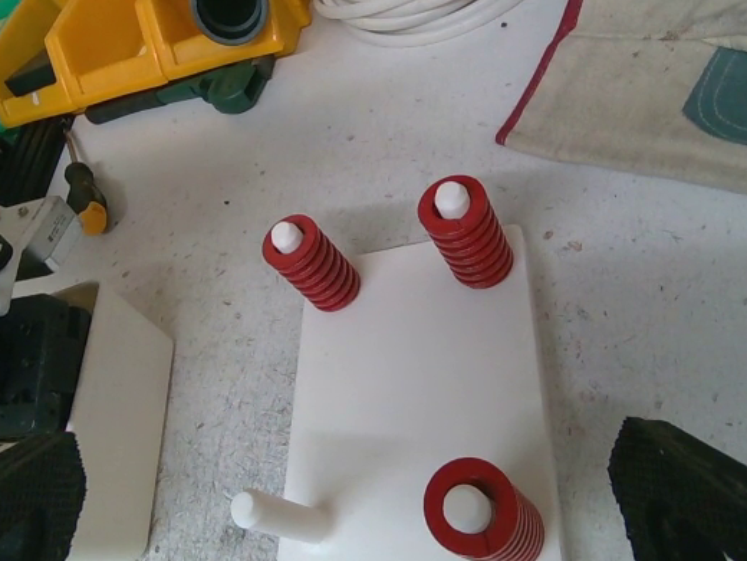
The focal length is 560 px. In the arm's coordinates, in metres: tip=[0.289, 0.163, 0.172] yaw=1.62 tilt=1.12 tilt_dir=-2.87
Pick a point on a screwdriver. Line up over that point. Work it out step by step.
Screwdriver: pixel (84, 199)
Where the gripper would land: (470, 535)
Gap right in the image ≈ -0.289 m
Gap up in the image ≈ 0.268 m
Image right, in the arm's axes = (cos(yaw), sin(yaw)) = (cos(1.62), sin(1.62)) = (-0.049, 0.999)
Image up, in the arm's axes = (-sin(yaw), cos(yaw)) = (-0.999, -0.049)
Move = gap right · image right + gap up · image up = -0.289 · (-0.049, 0.999) + 0.268 · (-0.999, -0.049) = (-0.254, -0.302) m
New position = tip + move = (0.289, 0.163) + (-0.254, -0.302) = (0.035, -0.139) m
Distance to move = √((-0.254)² + (-0.302)²) = 0.395 m
Lined up already (within 0.02 m)? 0.395 ≥ 0.02, so no
